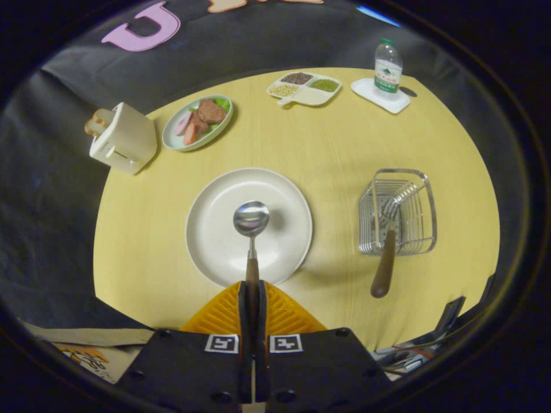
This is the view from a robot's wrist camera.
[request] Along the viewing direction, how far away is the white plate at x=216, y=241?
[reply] Close to 291 mm.
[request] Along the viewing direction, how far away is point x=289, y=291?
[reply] Close to 248 mm.
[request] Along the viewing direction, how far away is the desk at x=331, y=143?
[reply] Close to 312 mm.
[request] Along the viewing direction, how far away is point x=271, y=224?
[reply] Close to 282 mm.
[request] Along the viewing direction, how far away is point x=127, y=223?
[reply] Close to 376 mm.
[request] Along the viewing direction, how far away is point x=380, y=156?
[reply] Close to 281 mm.
